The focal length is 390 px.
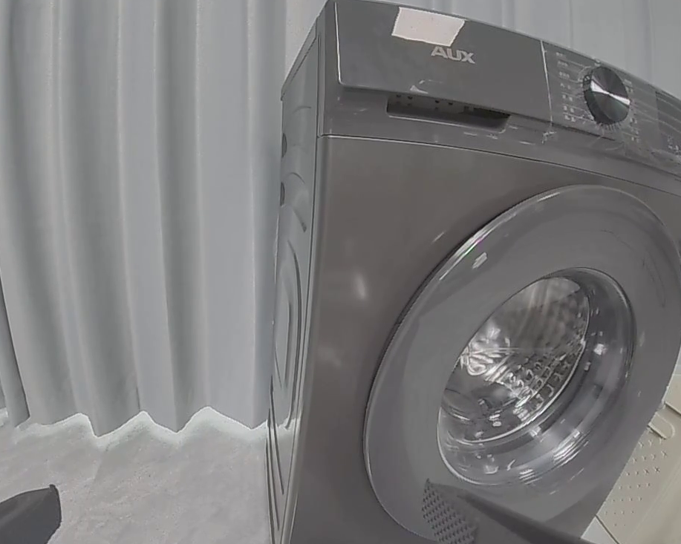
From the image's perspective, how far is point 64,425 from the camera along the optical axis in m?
0.83

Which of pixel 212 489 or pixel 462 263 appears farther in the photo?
pixel 212 489

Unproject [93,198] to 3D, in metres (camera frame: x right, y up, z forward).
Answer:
(-0.532, 0.174, 0.728)

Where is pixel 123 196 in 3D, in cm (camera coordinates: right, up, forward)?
(-46.7, 17.6, 75.3)

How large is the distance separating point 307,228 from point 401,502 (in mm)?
353

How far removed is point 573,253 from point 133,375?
0.98 metres

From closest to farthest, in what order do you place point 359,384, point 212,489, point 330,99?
point 330,99 < point 359,384 < point 212,489

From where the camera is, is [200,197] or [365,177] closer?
[365,177]

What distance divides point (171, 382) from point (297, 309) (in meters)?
0.61

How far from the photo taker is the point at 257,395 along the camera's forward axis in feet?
3.05

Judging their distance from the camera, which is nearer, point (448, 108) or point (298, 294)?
point (448, 108)

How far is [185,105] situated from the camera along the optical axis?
2.464ft

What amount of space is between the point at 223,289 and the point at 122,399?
426 mm

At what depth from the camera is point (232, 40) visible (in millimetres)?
722

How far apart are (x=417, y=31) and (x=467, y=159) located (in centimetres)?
12.2

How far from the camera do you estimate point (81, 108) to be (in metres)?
0.66

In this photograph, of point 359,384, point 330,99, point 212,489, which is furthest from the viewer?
point 212,489

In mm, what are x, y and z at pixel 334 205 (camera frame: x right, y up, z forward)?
(-4, 58, 343)

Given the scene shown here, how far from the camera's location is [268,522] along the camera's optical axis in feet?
2.30

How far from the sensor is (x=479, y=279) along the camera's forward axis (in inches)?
15.66

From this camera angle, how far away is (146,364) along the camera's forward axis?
0.87m

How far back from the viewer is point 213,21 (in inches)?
28.00

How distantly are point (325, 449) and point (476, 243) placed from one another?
270 millimetres
